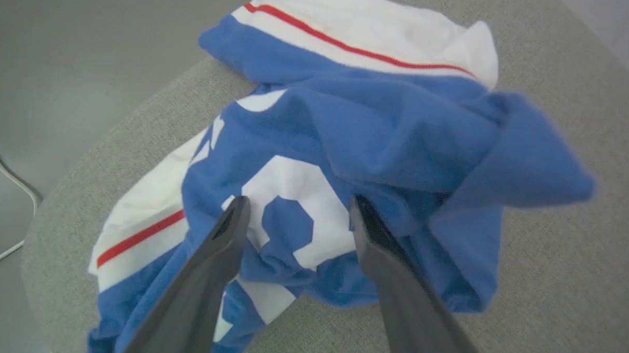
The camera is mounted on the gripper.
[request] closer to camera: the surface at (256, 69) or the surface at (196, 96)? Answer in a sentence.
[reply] The surface at (256, 69) is nearer.
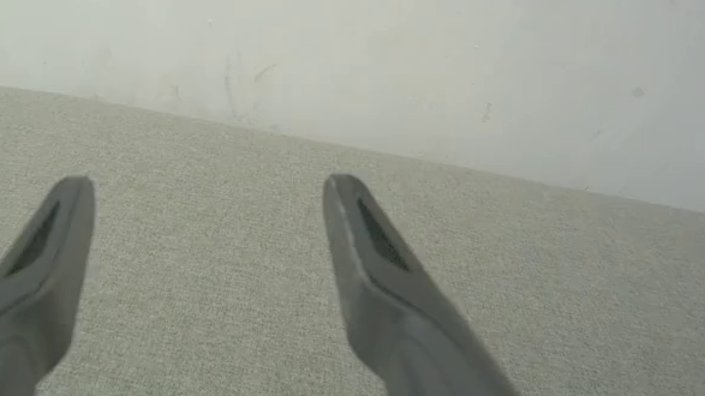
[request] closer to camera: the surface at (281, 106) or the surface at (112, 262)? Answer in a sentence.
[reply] The surface at (112, 262) is nearer.
